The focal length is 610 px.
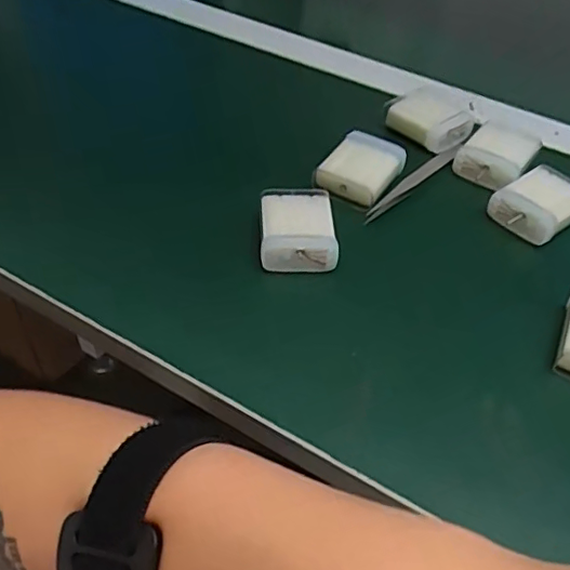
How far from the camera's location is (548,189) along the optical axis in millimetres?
369

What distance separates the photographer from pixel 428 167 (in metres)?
0.40

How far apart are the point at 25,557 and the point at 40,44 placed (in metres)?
0.65

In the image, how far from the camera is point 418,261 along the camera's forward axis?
386 millimetres

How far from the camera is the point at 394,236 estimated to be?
40.0 centimetres

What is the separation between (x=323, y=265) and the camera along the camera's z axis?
0.34 meters

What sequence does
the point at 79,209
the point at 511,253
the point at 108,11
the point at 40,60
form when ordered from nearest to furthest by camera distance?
1. the point at 511,253
2. the point at 108,11
3. the point at 40,60
4. the point at 79,209

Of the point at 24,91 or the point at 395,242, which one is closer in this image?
the point at 395,242

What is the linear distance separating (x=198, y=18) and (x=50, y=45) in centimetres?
23.6

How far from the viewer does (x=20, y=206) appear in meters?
1.01

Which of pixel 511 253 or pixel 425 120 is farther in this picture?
pixel 425 120

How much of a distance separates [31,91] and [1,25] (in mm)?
103

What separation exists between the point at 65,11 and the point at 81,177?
0.33 m

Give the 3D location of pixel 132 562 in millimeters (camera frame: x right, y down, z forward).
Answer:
(-42, 77, 167)

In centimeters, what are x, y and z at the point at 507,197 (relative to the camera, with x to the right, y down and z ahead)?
(13.5, -5.3, 36.8)

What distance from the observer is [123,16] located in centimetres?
58.6

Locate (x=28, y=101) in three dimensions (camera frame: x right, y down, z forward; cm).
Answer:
(-33.6, -24.1, 80.4)

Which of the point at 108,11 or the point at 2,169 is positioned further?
the point at 2,169

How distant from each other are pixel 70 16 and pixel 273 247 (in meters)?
0.44

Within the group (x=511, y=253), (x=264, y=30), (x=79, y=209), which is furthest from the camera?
(x=79, y=209)

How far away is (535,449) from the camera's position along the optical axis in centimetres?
27.9

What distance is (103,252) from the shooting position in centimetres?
104.1

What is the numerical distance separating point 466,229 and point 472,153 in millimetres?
54
